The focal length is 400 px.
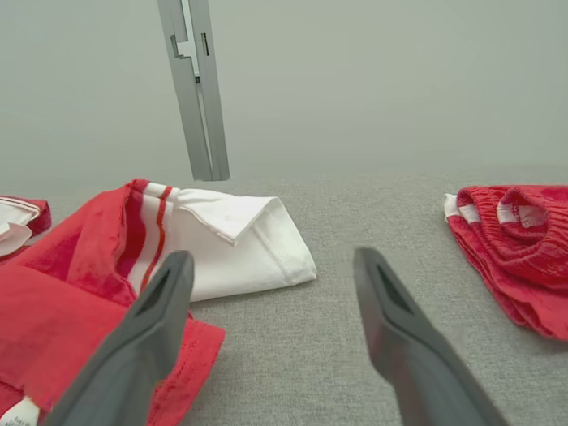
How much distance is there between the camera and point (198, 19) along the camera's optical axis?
65.5 centimetres

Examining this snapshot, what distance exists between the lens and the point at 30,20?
0.646 meters

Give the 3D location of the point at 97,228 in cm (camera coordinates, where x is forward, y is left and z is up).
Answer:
(22.0, 10.6, -0.9)

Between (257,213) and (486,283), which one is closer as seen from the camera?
(257,213)

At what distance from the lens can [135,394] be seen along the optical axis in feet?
0.223

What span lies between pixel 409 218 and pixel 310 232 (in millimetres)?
91

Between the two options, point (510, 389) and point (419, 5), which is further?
point (419, 5)

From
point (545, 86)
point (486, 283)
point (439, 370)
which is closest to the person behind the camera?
point (439, 370)

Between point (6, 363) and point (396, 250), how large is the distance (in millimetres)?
268

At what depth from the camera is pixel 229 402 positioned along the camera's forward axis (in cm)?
21.0

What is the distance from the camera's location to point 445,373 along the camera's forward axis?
7.3cm

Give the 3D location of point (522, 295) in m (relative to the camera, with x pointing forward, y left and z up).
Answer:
(0.249, -0.145, -0.050)

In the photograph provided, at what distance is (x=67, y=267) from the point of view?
0.230 meters

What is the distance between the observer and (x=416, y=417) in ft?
0.235

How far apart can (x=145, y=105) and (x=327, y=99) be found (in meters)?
0.327

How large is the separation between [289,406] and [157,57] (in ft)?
2.098

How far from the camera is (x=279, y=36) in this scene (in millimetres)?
670

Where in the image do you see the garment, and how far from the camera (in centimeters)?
[63,303], 19.6 centimeters
